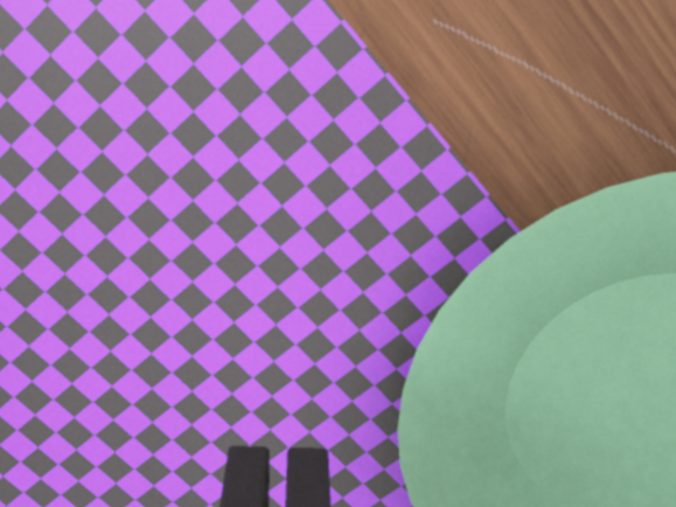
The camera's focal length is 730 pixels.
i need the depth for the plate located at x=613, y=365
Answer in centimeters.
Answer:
Approximately 20.4 centimeters.
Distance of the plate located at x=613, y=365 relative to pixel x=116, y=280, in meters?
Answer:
Approximately 0.138 meters.
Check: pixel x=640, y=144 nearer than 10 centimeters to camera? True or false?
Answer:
False.
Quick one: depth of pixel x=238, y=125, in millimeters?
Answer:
Approximately 180 millimeters.
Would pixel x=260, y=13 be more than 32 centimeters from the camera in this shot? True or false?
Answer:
False.
